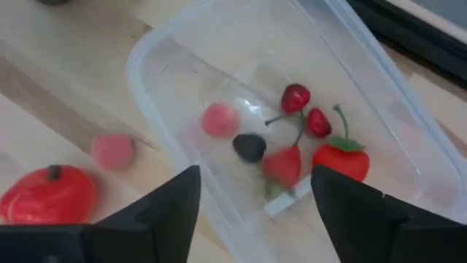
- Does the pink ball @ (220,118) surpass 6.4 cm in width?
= Nope.
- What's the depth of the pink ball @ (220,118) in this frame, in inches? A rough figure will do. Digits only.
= 8
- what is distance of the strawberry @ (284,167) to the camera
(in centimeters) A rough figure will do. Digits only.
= 20
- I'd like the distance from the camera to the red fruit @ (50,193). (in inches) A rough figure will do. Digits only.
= 7
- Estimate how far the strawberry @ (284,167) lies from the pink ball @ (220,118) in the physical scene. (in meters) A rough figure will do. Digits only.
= 0.07
